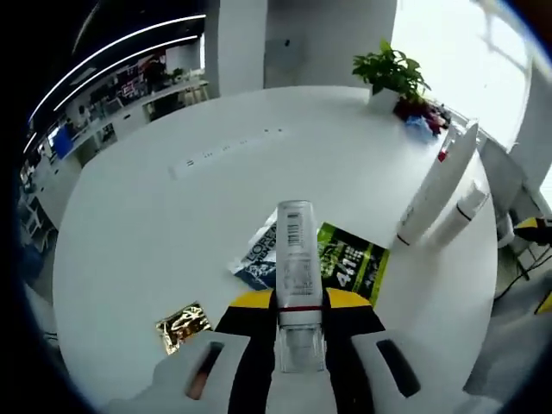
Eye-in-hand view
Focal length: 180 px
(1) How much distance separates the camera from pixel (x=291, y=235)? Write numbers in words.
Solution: Twelve centimetres.
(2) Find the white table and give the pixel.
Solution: (x=155, y=224)
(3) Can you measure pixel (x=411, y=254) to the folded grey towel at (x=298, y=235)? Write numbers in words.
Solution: No folded grey towel visible.
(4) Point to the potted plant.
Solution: (x=392, y=74)
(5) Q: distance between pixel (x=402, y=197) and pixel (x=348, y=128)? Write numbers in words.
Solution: Twenty-nine centimetres.
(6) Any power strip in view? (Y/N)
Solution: Y.
